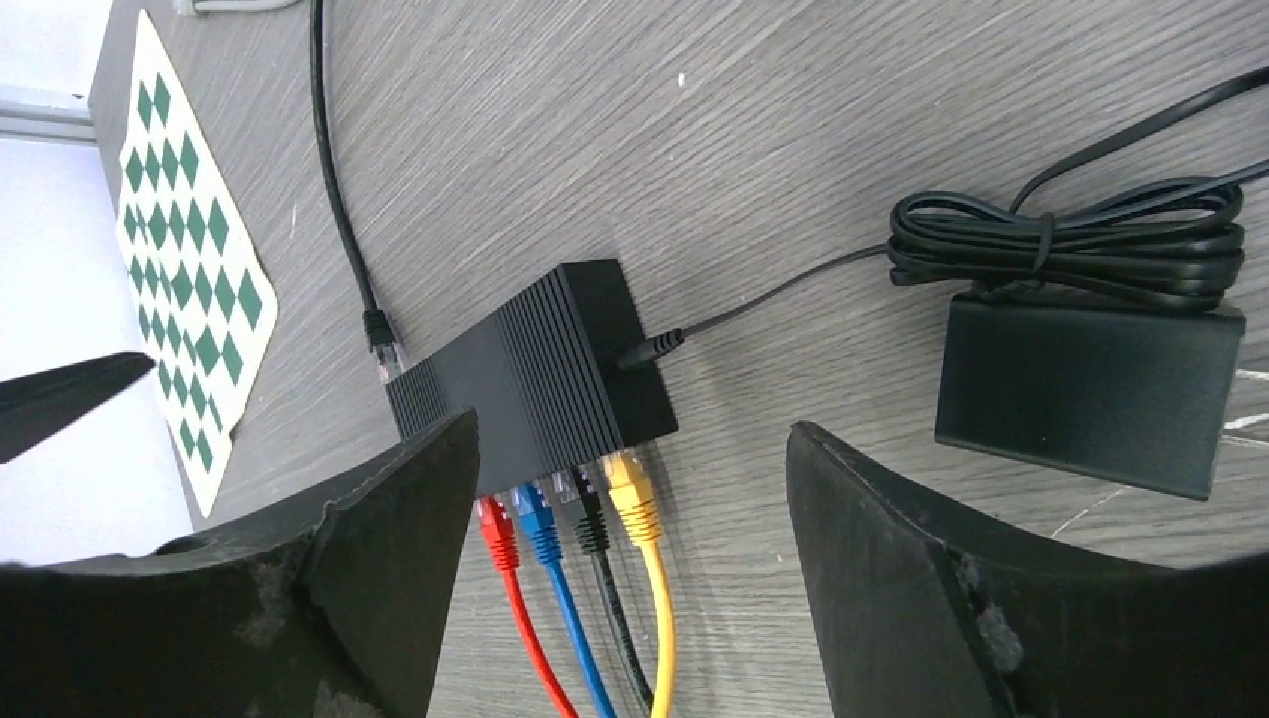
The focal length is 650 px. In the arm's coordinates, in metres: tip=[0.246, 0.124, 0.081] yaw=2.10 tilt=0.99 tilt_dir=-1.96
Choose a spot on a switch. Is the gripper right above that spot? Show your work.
Switch: pixel (524, 382)
Where the gripper would land: (781, 391)
Gap right in the image ≈ -0.089 m
Gap up in the image ≈ -0.004 m
Image right, in the arm's axes = (cos(yaw), sin(yaw)) = (cos(2.10), sin(2.10)) = (-0.505, 0.863)
Image up, in the arm's axes = (-sin(yaw), cos(yaw)) = (-0.863, -0.505)
Move = gap right × image right + gap up × image up = -0.089 × (-0.505, 0.863) + (-0.004) × (-0.863, -0.505) = (0.048, -0.075) m
Target = tip + move = (0.246, 0.124) + (0.048, -0.075) = (0.294, 0.049) m
Length of the move = √(0.048² + (-0.075)²) = 0.089 m
Lined up (within 0.02 m)? 0.089 ≥ 0.02, so no
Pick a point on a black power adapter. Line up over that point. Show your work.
Black power adapter: pixel (1085, 389)
Where the gripper would land: (781, 391)
Gap right in the image ≈ 0.081 m
Gap up in the image ≈ 0.015 m
Image right, in the arm's axes = (cos(yaw), sin(yaw)) = (cos(2.10), sin(2.10)) = (-0.505, 0.863)
Image up, in the arm's axes = (-sin(yaw), cos(yaw)) = (-0.863, -0.505)
Move = gap right × image right + gap up × image up = 0.081 × (-0.505, 0.863) + 0.015 × (-0.863, -0.505) = (-0.054, 0.062) m
Target = tip + move = (0.246, 0.124) + (-0.054, 0.062) = (0.192, 0.186) m
Length of the move = √((-0.054)² + 0.062²) = 0.082 m
Already lined up (within 0.02 m)? 0.082 ≥ 0.02, so no
